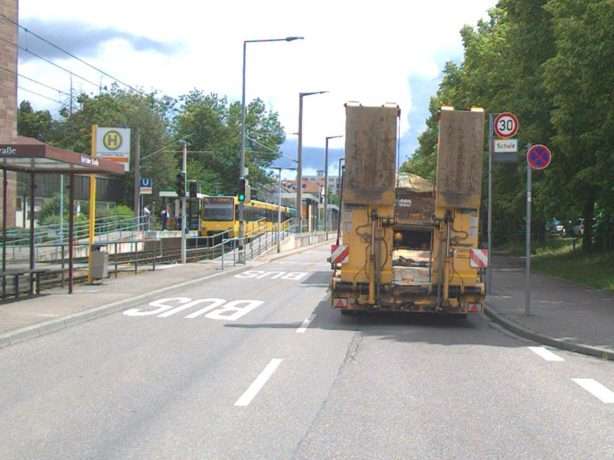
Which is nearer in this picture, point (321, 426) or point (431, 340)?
point (321, 426)

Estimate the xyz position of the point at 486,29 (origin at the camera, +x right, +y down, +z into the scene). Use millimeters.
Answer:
(8336, -8920, 42655)

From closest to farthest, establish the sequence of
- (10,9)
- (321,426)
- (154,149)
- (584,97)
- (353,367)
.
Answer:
(321,426) → (353,367) → (584,97) → (10,9) → (154,149)

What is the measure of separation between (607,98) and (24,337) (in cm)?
1305

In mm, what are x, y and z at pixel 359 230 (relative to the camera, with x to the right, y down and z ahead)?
(814, 5, 14378)

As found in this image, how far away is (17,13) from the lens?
5617cm

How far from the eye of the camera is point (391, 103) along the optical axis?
46.3ft

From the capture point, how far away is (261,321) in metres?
15.8

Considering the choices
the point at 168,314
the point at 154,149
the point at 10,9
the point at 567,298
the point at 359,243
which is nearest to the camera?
the point at 359,243

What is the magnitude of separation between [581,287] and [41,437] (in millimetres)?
19862

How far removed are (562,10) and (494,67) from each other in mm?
16301

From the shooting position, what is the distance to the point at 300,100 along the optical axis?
196ft

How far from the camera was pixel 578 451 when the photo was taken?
6543 mm

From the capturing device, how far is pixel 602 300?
19.9m

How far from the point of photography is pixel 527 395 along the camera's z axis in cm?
896

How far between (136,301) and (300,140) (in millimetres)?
42893

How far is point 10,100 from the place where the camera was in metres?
55.7

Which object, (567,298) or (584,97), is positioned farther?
(567,298)

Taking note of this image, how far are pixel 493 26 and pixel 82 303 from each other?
99.1 ft

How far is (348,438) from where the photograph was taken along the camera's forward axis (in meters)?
6.92

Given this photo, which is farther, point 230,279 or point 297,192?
point 297,192

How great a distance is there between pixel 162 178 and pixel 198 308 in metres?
58.7

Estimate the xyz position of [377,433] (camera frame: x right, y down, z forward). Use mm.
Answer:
(533, 1466, 7005)
